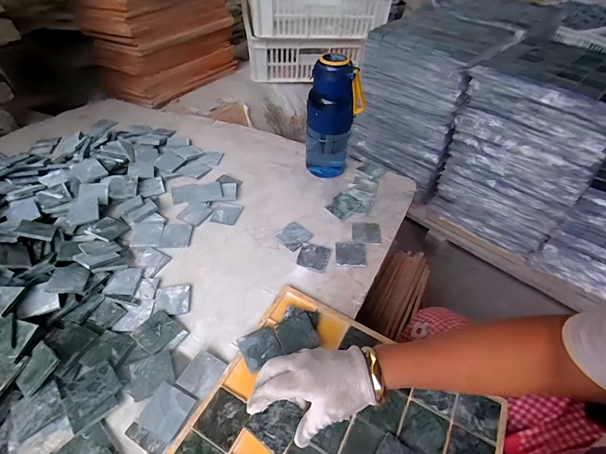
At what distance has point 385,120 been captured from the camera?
3.827ft

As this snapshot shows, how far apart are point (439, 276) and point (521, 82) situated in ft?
1.97

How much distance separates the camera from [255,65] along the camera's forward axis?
1.14 metres

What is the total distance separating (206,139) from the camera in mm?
791

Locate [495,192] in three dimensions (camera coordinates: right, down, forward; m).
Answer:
(0.547, -0.099, 0.970)

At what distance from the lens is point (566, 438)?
409 millimetres

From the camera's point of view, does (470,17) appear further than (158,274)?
Yes

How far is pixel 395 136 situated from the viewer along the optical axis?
45.77 inches

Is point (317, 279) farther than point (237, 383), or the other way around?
point (317, 279)

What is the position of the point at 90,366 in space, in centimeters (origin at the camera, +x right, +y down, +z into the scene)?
(-27.2, 17.8, 43.7)

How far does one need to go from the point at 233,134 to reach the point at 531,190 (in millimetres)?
779

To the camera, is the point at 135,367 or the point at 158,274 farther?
the point at 158,274

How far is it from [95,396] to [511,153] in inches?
39.06

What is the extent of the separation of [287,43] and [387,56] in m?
0.32

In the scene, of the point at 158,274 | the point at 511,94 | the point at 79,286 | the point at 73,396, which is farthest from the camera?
the point at 511,94

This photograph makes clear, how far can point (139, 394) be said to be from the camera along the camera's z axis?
41.5 centimetres

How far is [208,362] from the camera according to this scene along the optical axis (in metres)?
0.44

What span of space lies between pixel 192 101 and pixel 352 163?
542 mm

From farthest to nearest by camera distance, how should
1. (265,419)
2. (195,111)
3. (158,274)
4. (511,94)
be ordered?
(195,111) > (511,94) > (158,274) > (265,419)

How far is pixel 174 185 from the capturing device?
2.249ft

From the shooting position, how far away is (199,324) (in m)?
0.48

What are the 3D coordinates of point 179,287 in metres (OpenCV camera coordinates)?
(-0.188, 0.092, 0.520)

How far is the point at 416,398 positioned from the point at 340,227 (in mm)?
294
